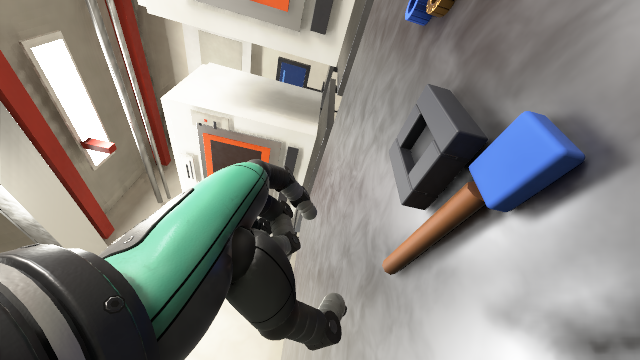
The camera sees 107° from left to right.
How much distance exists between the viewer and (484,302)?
0.137m

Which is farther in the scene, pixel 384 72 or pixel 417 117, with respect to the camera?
pixel 384 72

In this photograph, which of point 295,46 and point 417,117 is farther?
point 295,46

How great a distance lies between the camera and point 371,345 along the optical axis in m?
0.256

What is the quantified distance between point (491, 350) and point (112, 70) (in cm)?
387.3

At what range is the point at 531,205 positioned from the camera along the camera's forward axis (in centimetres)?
12.3

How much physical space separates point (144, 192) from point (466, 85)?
5.693 metres

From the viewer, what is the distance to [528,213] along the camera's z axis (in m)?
0.123

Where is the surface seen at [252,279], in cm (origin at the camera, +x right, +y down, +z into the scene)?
(-2.6, 3.9, 9.2)

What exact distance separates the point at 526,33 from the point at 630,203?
0.119 metres

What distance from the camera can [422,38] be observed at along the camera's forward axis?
0.989 feet

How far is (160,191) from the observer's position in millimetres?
4740

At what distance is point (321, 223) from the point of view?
2.412ft

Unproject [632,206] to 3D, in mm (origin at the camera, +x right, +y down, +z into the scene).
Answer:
(115, 10, 87)

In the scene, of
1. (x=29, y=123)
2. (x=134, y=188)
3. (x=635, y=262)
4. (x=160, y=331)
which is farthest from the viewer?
(x=134, y=188)

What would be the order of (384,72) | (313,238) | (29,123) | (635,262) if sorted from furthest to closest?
(29,123)
(313,238)
(384,72)
(635,262)

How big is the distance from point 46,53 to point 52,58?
2.73 inches

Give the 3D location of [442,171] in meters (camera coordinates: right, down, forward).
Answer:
(0.093, -0.006, 0.180)

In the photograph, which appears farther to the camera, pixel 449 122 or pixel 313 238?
pixel 313 238

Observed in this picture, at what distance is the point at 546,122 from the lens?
0.117m

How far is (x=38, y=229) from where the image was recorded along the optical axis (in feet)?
7.677

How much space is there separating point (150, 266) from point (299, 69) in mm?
3329

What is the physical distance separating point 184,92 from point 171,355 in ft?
6.270
